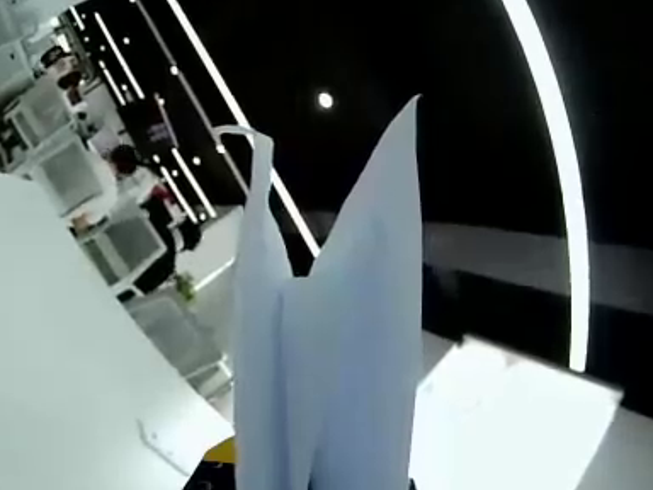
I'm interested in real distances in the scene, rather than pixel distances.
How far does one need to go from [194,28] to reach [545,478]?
18.154 ft

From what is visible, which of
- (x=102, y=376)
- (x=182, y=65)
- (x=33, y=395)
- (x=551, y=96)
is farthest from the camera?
(x=182, y=65)

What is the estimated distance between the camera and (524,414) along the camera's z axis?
7.560ft

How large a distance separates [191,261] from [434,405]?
4.449 metres

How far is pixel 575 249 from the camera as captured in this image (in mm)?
1639

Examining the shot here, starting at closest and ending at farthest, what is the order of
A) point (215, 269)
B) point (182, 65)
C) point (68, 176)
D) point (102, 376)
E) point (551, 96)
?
1. point (102, 376)
2. point (551, 96)
3. point (68, 176)
4. point (182, 65)
5. point (215, 269)

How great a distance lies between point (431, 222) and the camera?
3070mm

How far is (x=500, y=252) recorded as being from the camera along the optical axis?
2.598 meters

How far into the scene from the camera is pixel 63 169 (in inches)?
64.21

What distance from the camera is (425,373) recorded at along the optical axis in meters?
3.161

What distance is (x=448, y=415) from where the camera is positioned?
264.5 cm

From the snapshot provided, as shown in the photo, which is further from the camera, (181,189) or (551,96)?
(181,189)

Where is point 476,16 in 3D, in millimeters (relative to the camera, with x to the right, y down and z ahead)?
(940, -1374, 1700)

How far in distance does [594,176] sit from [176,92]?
19.769 ft

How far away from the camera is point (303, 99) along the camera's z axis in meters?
3.421

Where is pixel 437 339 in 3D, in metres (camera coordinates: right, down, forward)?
(1.155, 0.949, 3.462)

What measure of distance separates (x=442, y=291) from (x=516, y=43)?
2446 mm

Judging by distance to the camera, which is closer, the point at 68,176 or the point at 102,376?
the point at 102,376

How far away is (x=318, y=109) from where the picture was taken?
10.986 feet

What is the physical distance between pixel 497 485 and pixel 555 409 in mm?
759

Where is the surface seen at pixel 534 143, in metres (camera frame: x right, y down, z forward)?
(1.320, -0.639, 1.915)

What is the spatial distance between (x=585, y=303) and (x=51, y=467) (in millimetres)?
2379

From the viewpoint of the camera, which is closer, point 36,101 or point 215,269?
point 36,101
